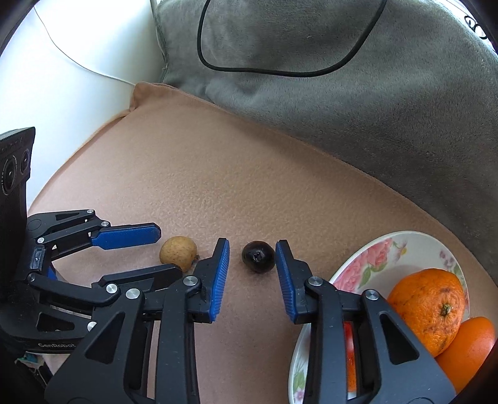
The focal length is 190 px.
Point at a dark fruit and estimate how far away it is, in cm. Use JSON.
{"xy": [258, 255], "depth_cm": 12.2}
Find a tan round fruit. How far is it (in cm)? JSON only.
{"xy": [179, 250], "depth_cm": 12.6}
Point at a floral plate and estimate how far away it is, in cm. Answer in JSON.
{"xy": [398, 254], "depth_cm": 10.9}
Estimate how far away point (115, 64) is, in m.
0.21
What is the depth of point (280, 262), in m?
0.10
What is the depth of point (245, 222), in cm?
15.8
